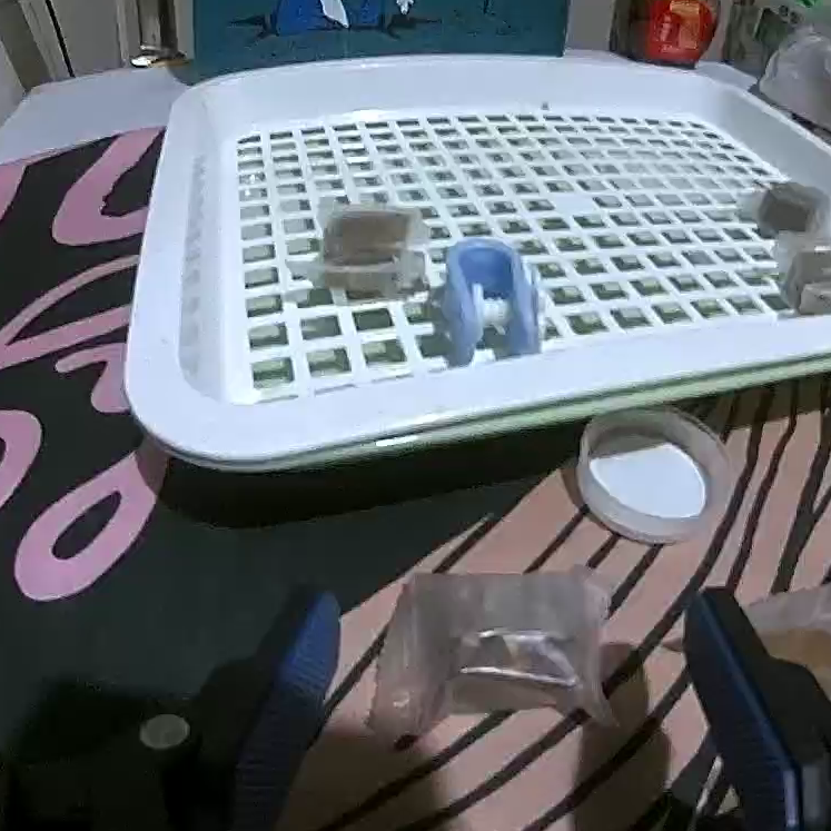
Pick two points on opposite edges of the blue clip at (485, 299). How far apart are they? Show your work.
True size ≈ 2.6 cm
Edge pixels: (442, 305), (537, 293)
Size in pixels = √((537 - 442)² + (305 - 293)²) = 96 px
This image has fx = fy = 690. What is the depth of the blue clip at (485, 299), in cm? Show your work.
Depth = focal length × true size / size in pixels = 690 × 2.6 / 96 = 18.7 cm
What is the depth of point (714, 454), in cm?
18.5
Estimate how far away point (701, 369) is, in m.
0.162
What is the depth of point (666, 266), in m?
0.244
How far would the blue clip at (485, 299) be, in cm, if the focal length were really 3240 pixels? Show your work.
Depth = focal length × true size / size in pixels = 3240 × 2.6 / 96 = 87.8 cm
